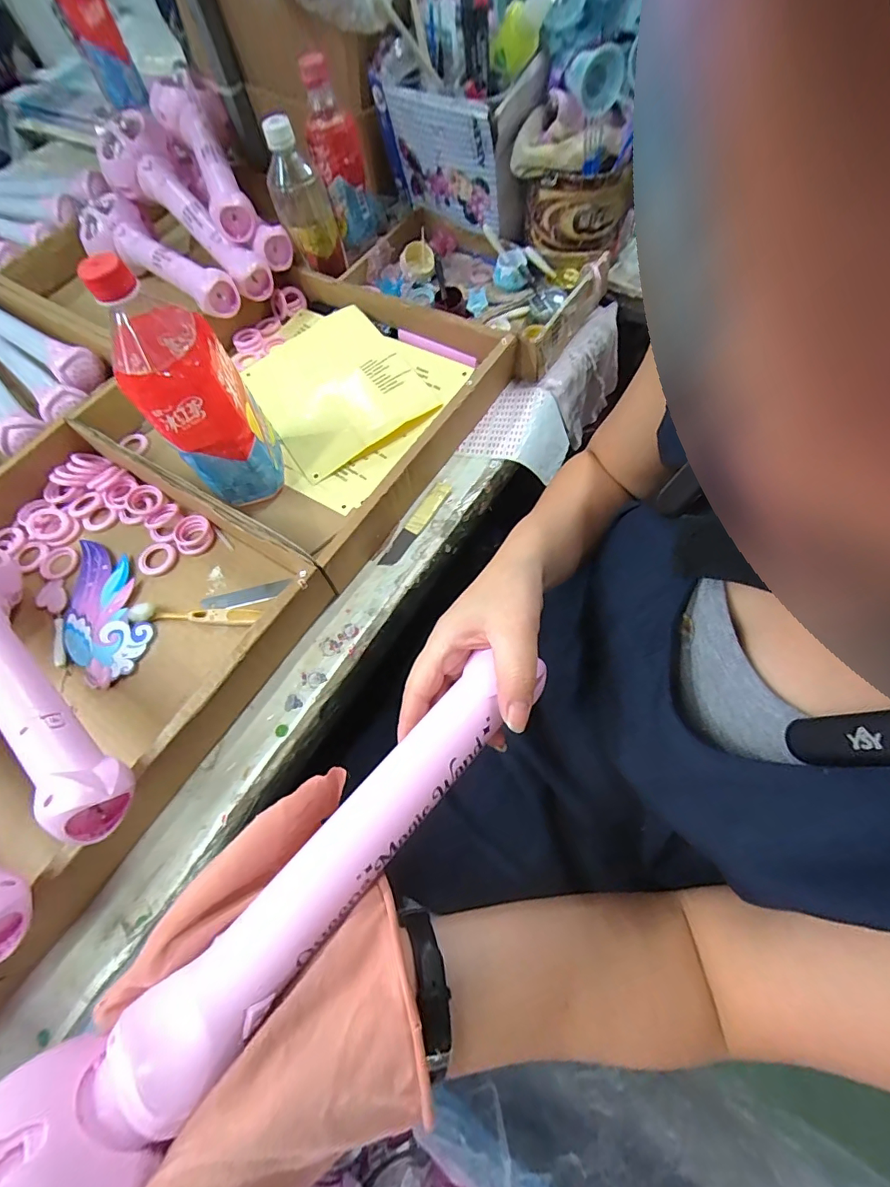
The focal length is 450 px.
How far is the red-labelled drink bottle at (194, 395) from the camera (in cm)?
40.5
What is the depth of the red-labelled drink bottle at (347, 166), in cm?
57.5
